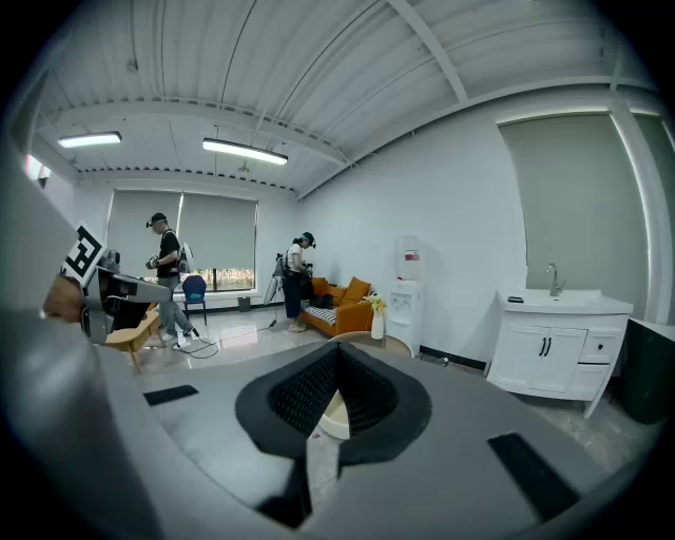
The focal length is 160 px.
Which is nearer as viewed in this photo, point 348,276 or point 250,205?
point 348,276

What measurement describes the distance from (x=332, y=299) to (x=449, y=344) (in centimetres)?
166.3

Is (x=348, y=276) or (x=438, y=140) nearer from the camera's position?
(x=438, y=140)

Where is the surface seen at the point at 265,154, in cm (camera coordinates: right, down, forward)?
(-100.7, -149.9, 180.9)

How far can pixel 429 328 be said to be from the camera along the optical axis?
1.571 m

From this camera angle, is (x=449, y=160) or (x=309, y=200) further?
(x=309, y=200)

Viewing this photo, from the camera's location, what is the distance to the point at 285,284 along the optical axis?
2.211 m

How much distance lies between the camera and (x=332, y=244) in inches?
115.74

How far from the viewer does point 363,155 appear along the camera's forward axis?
2.145 metres

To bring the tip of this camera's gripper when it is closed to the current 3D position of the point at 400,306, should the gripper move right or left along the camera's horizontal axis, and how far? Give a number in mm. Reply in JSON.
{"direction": "right", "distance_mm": 628}

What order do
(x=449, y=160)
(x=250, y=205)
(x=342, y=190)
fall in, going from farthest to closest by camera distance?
(x=250, y=205) → (x=342, y=190) → (x=449, y=160)

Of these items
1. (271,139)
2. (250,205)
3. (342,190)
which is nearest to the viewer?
(271,139)

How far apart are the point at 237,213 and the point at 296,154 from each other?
1.989 meters

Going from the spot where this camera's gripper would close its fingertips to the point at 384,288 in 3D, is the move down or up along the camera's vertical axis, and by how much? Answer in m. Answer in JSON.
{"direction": "down", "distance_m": 0.262}

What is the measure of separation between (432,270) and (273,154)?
249.4cm

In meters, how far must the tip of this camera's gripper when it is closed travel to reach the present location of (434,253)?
1.778

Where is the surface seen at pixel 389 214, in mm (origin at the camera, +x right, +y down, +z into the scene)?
(655, -654, 1986)

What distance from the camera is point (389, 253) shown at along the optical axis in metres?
2.003

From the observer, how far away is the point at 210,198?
2.850 meters

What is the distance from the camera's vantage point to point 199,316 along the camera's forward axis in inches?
97.41

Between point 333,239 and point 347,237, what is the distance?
37.4 cm

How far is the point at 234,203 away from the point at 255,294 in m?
2.203

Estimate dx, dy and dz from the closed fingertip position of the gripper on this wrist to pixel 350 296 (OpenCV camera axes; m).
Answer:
(0.169, 0.411, 2.171)

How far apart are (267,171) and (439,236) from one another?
10.769ft

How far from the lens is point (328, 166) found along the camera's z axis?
275.6 cm

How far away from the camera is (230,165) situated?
7.973 ft

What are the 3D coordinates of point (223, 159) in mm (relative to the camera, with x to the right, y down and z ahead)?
(-2119, -1914, 2223)
